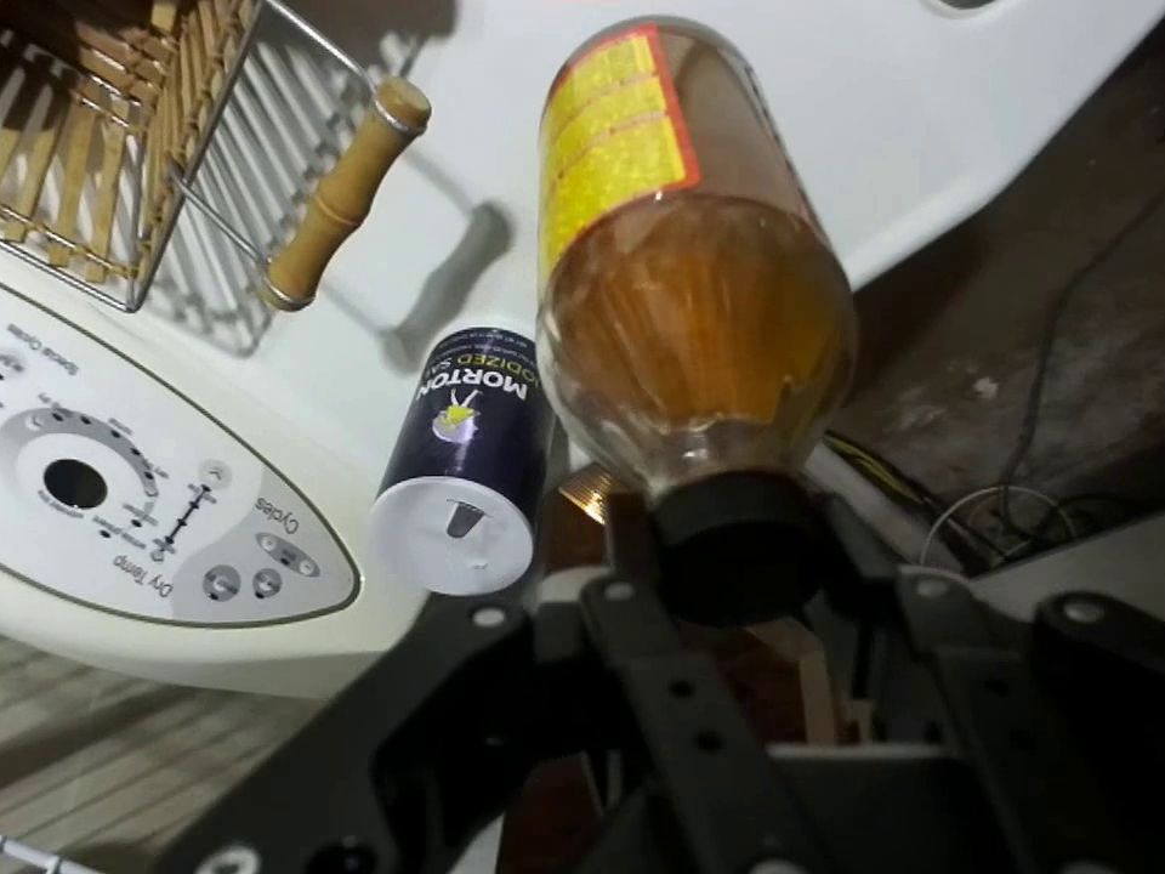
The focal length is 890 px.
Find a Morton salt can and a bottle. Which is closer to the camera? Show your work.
Morton salt can: pixel (450, 517), depth ≈ 43.5 cm
Bottle: pixel (699, 329), depth ≈ 16.6 cm
Depths: 16.6 < 43.5
Closer: bottle
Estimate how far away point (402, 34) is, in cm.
42.1
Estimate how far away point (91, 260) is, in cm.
39.9
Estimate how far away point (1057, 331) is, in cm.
138.1
